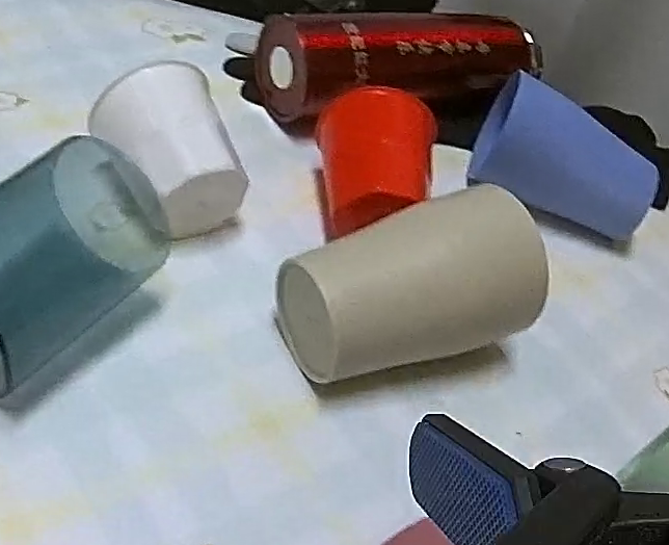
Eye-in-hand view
[request] the depth at the blue cup at (561, 160) in mm?
[reply] 431 mm
[request] Quick one: how much further out is the red bottle at (396, 56) than the red cup at (374, 160) in mm?
[reply] 74 mm
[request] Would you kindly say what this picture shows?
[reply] The picture shows several cups in different colours and a shiny red bottle lying on a pale patterned cloth, with part of a gripper at the lower right.
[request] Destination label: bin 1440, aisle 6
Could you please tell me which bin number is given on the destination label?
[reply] The destination label gives bin 1440.
[request] How distant is the red bottle at (396, 56) from the beige cup at (413, 293) in mm?
[reply] 194 mm
[request] What depth does the camera see the beige cup at (413, 293) at in mm?
[reply] 313 mm
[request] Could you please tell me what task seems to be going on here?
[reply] The gripper seems to be getting ready to pick up or sort the cups lying on the table.
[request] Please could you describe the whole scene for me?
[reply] Cups in white, red, blue, beige and translucent teal lie on their sides on a pale cloth with soft checks and small outlined patterns. A shiny red bottle with light lettering lies behind them, near some dark objects. A black gripper finger with a blue textured pad reaches in from the lower right.
